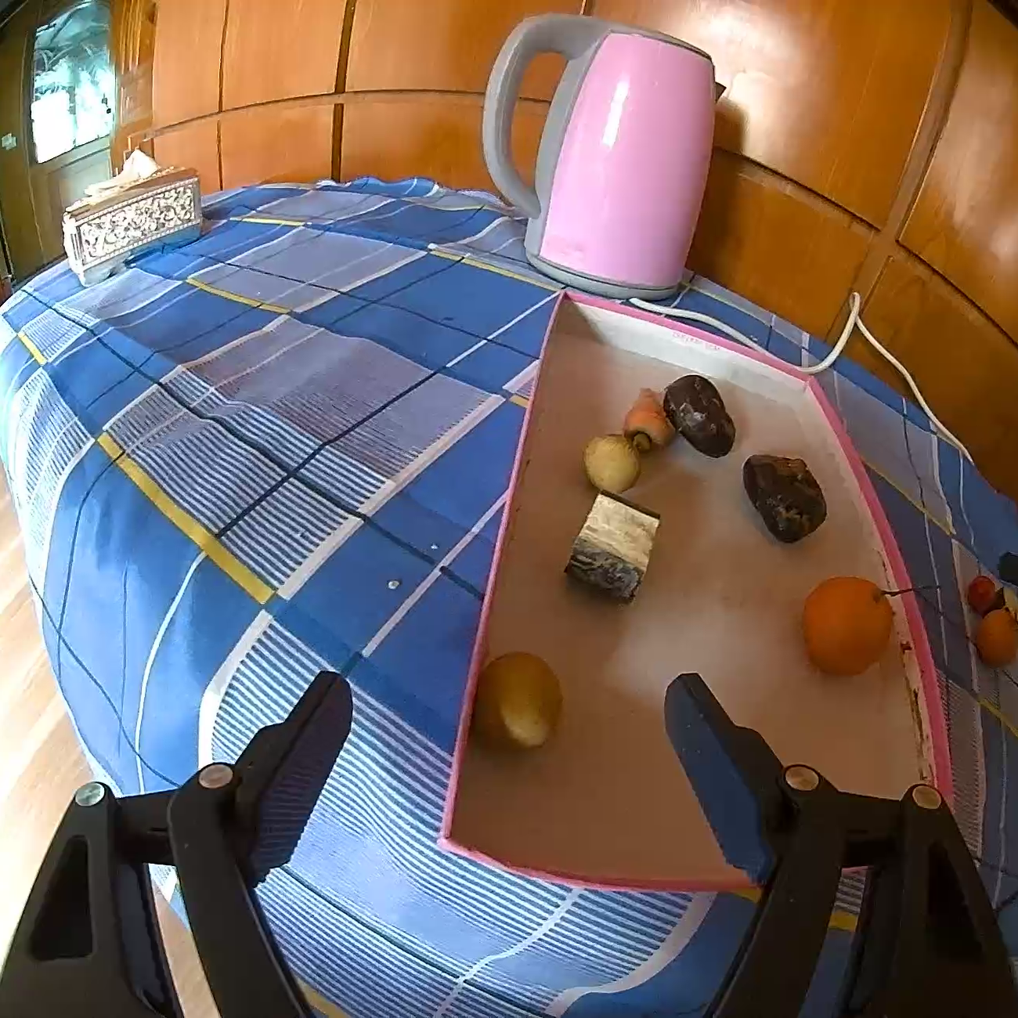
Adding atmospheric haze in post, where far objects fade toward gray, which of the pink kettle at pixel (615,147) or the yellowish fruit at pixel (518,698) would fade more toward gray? The pink kettle
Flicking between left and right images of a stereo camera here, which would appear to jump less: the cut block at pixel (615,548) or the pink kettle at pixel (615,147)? The pink kettle
